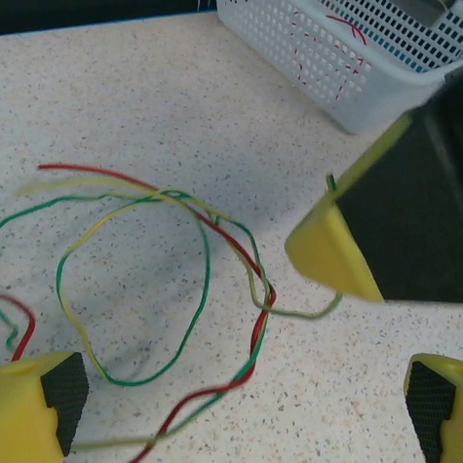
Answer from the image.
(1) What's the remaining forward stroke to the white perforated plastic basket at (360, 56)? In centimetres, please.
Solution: roughly 32.4 centimetres
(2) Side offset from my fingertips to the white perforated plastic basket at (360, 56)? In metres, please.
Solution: right by 0.107 metres
